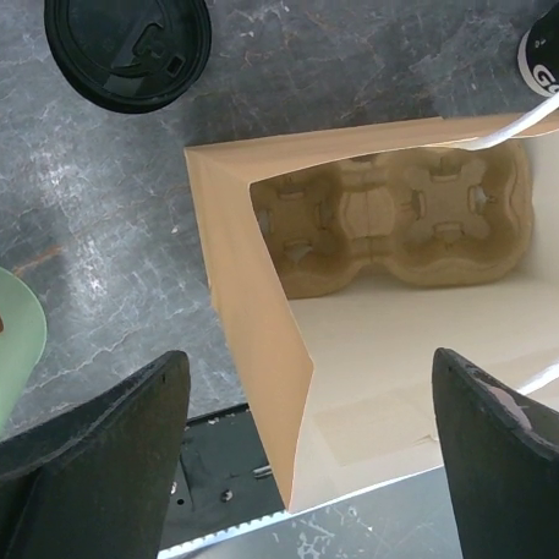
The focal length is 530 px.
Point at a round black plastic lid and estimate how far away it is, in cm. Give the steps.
Position in the image: (129, 45)
Opposite edges: (53, 56), (207, 56)
Size in the image = 207 - 53 = 154 px
Actual size: about 8.9 cm
Distance from the camera = focal length * actual size / size in the image = 530 * 8.9 / 154 = 30.6 cm
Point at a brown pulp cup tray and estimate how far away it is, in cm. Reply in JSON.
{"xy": [403, 231], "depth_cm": 37.8}
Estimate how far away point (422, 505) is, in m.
0.552
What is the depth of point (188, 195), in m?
0.397
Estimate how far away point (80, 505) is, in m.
0.080
